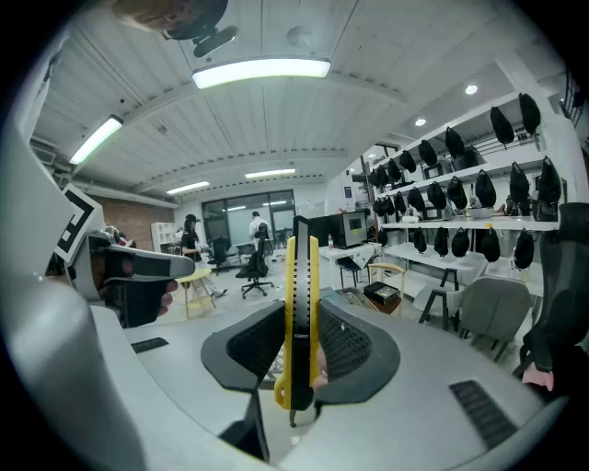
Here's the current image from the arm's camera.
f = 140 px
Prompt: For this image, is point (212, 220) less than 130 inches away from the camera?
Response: no

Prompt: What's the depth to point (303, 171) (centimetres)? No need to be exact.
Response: 430 centimetres

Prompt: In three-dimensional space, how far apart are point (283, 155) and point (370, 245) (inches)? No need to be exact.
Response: 101 inches

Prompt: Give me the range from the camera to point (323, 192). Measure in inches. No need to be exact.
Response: 199 inches

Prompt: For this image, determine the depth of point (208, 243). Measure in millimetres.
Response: 4611 millimetres

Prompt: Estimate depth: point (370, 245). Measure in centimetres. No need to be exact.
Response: 176 centimetres

